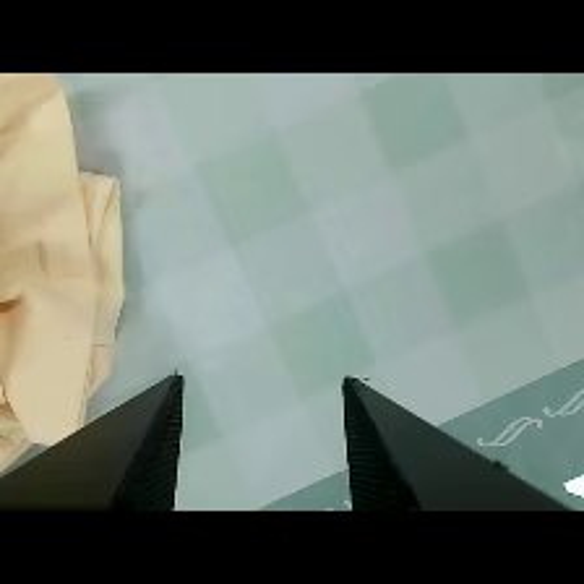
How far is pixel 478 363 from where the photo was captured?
0.29m

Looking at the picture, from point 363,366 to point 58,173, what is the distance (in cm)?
15.7

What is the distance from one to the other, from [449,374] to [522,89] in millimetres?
133

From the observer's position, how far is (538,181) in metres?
0.29

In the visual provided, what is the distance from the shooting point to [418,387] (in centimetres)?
29.3

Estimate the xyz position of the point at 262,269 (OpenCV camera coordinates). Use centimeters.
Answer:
(-0.5, -1.4, 28.1)

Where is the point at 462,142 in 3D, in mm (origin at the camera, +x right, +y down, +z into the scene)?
(86, -72, 282)

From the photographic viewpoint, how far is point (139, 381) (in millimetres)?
283

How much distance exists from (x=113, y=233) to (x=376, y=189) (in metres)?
0.12

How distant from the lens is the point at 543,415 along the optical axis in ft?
0.98

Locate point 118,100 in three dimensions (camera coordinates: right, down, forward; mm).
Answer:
(-66, -87, 269)

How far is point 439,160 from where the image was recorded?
282 millimetres

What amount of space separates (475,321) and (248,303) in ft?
0.35

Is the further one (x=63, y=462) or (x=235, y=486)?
(x=235, y=486)

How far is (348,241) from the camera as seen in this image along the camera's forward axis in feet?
0.93

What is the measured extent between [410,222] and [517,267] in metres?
0.06

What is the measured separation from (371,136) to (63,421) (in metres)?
0.18

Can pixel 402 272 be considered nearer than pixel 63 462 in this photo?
No

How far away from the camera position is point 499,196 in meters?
0.28

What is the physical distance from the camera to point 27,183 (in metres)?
0.25
